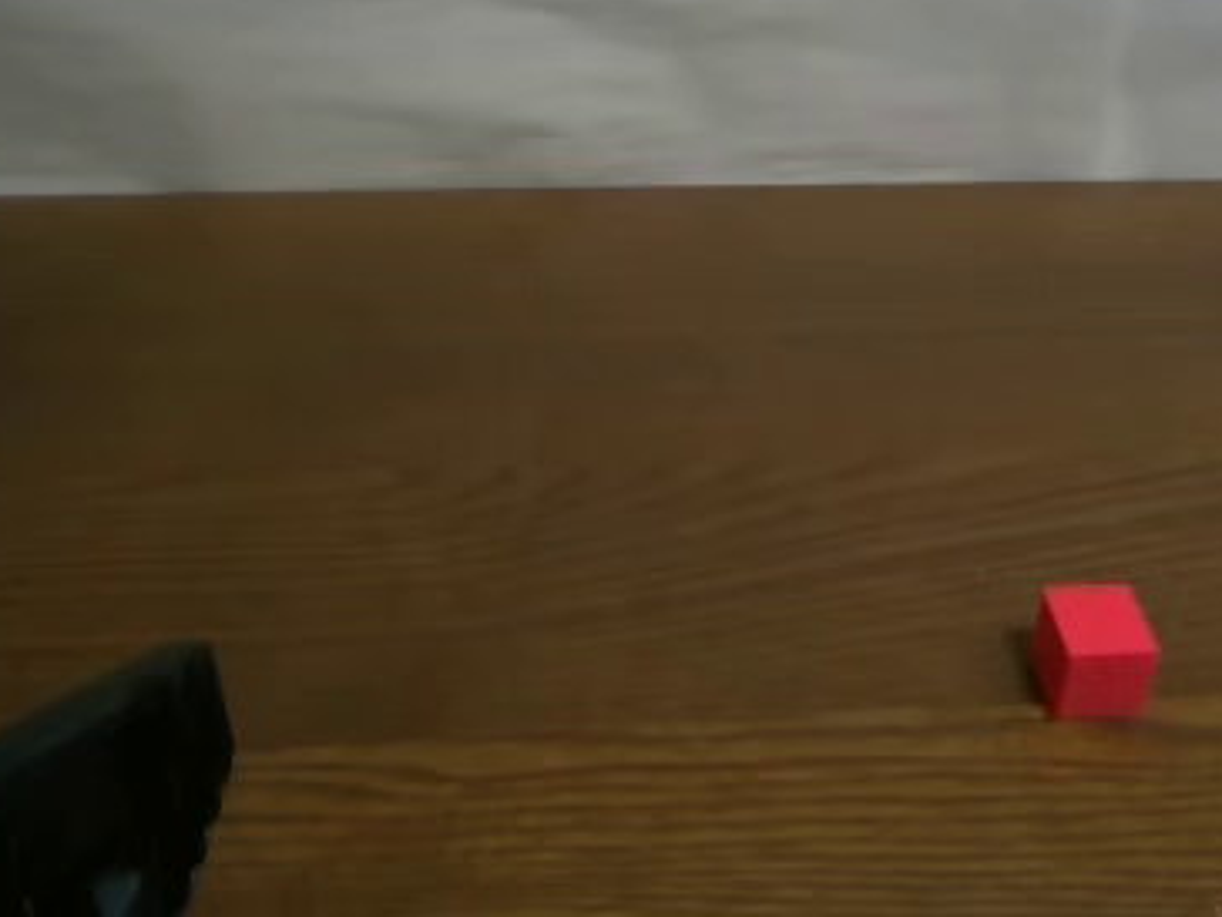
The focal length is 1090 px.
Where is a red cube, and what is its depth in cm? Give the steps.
Pixel: (1099, 653)
Endpoints: (1097, 586), (1097, 717)
Apparent span = 717 - 586 = 131 px
Real span: about 3.7 cm
Depth = focal length * real span / apparent span = 1090 * 3.7 / 131 = 30.8 cm
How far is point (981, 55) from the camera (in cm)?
62.4
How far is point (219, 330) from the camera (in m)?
0.498
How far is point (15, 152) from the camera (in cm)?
61.6
